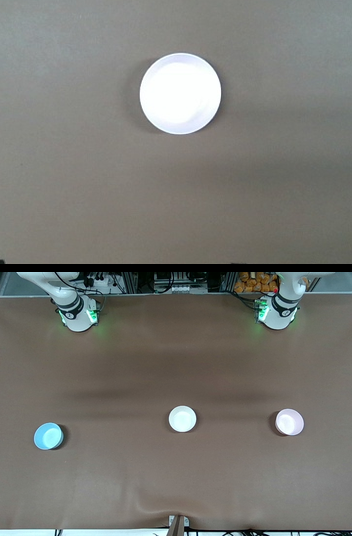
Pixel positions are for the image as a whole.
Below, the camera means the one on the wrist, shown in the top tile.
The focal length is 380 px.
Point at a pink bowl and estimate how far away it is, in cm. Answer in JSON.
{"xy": [179, 92], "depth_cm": 59.9}
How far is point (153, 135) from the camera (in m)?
0.614
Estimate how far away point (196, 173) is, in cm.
62.2
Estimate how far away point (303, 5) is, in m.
0.574
